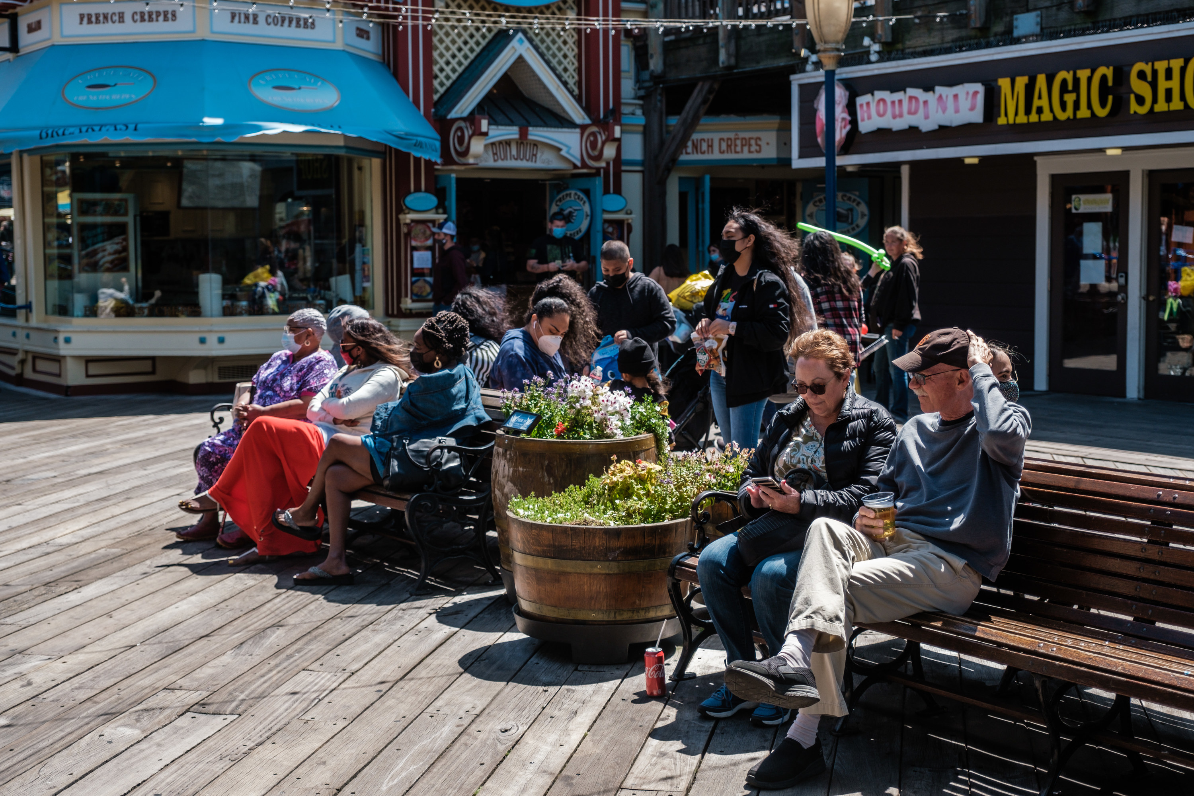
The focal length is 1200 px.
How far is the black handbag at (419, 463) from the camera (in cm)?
571.9
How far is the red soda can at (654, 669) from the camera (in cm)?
421.1
